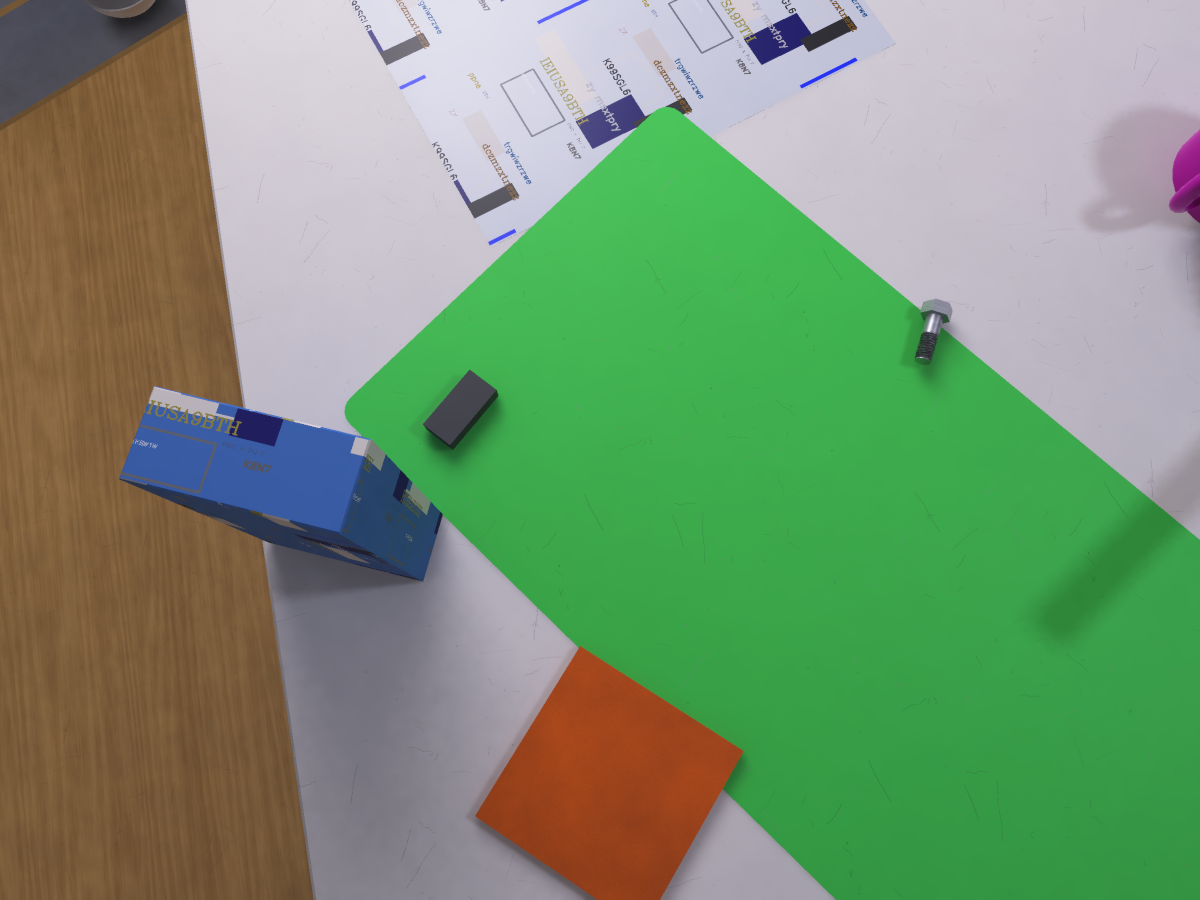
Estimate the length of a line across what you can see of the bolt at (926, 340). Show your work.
Physical span ~ 4.0 cm
Edges: (919, 363), (940, 300)
Span in the image = sqrt((940 - 919)**2 + (363 - 300)**2) = 66 px
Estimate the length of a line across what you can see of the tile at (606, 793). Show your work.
Physical span ~ 10.3 cm
Edges: (558, 872), (664, 700)
Span in the image = sqrt((664 - 558)**2 + (872 - 700)**2) = 202 px
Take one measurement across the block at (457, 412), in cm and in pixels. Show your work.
Physical span ~ 4.2 cm
Edges: (437, 437), (484, 381)
Span in the image = sqrt((484 - 437)**2 + (437 - 381)**2) = 73 px
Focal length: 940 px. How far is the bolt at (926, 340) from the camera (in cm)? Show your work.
Distance = focal length * physical span / span in the image = 940 * 4.0 / 66 = 57.0 cm
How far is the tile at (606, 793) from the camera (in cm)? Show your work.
Distance = focal length * physical span / span in the image = 940 * 10.3 / 202 = 47.9 cm
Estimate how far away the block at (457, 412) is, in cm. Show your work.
Distance = focal length * physical span / span in the image = 940 * 4.2 / 73 = 54.1 cm
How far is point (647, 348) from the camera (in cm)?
56.1
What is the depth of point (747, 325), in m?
0.564
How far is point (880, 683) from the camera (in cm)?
51.3
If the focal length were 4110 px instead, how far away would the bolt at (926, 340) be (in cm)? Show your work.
Distance = focal length * physical span / span in the image = 4110 * 4.0 / 66 = 249.1 cm
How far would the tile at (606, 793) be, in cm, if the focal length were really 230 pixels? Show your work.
Distance = focal length * physical span / span in the image = 230 * 10.3 / 202 = 11.7 cm
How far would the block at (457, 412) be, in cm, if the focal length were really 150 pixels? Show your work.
Distance = focal length * physical span / span in the image = 150 * 4.2 / 73 = 8.6 cm
